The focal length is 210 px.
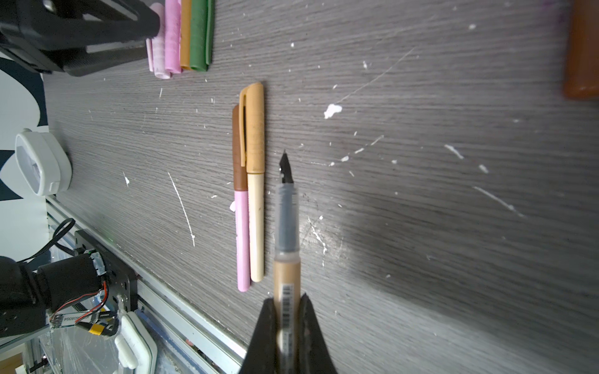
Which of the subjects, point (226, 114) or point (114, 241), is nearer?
point (226, 114)

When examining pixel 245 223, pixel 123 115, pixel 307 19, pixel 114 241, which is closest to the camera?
pixel 307 19

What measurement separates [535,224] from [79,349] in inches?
29.95

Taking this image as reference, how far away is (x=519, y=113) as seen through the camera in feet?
0.286

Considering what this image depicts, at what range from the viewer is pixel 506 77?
8.8 centimetres

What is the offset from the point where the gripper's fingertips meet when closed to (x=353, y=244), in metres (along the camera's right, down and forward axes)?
(0.043, -0.018, 0.035)

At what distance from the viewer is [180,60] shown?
174 millimetres

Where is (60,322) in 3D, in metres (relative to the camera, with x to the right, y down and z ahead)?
(-0.304, 0.168, 0.281)

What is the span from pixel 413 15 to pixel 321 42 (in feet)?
0.155

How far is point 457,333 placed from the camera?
0.350ft

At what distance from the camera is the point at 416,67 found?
0.103 m

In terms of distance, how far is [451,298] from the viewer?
10.6 cm

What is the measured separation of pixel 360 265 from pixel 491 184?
0.243 feet

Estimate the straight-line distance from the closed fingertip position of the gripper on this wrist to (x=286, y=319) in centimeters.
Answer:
1.3

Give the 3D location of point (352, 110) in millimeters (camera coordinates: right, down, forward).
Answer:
(38, -42, 121)

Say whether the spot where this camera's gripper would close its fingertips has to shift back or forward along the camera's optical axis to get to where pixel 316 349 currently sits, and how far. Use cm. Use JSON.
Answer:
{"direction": "back", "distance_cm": 3.0}

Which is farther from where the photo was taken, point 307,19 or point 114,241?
point 114,241

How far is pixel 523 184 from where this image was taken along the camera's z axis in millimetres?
89

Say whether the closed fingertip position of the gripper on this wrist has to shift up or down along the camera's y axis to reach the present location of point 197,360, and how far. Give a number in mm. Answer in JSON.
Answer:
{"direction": "down", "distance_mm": 126}

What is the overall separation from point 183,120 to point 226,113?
5.8 cm

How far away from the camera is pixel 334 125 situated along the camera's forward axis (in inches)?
5.00

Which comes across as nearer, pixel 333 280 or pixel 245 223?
pixel 333 280

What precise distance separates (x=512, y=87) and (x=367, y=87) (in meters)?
0.058

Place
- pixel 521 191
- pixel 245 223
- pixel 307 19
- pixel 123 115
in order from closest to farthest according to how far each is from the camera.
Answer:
pixel 521 191
pixel 307 19
pixel 245 223
pixel 123 115

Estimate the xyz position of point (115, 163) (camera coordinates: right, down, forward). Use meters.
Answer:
(-0.230, -0.033, 0.284)

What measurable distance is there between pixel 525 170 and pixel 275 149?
126mm

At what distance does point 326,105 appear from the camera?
128 millimetres
